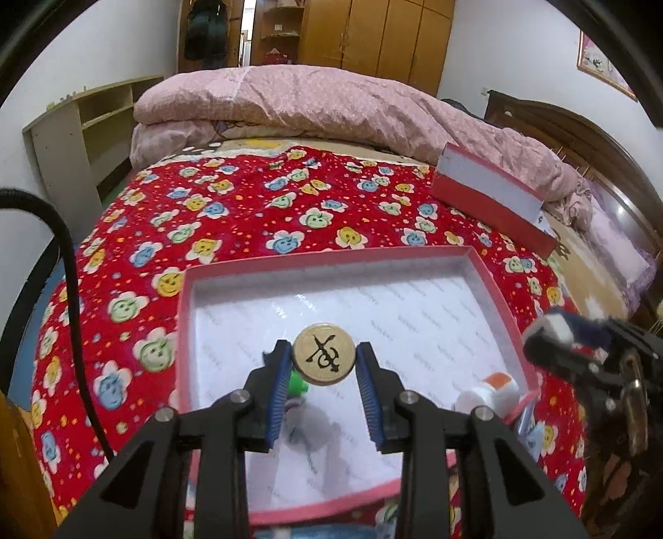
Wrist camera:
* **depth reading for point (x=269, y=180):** 36 cm
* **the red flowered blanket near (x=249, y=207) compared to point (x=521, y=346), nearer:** point (x=521, y=346)
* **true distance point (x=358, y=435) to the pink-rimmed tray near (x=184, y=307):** 15 cm
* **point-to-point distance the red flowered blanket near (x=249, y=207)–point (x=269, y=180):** 9 cm
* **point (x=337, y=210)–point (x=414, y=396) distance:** 27 cm
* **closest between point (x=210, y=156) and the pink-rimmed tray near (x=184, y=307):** the pink-rimmed tray near (x=184, y=307)
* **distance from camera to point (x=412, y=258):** 23 cm
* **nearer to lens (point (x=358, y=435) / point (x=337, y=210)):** point (x=358, y=435)
